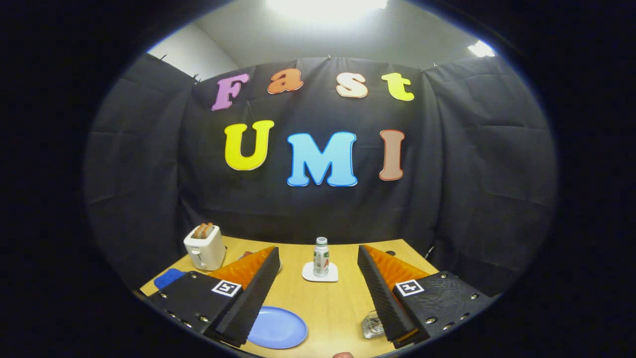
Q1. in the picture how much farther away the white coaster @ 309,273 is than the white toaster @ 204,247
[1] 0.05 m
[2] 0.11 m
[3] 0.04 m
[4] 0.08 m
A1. 2

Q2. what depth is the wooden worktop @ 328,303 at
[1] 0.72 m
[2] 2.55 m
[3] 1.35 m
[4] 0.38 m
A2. 4

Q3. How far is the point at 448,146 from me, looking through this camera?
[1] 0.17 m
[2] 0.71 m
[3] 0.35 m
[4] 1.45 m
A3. 2

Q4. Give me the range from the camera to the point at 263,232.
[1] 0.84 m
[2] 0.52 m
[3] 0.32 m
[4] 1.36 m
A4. 1

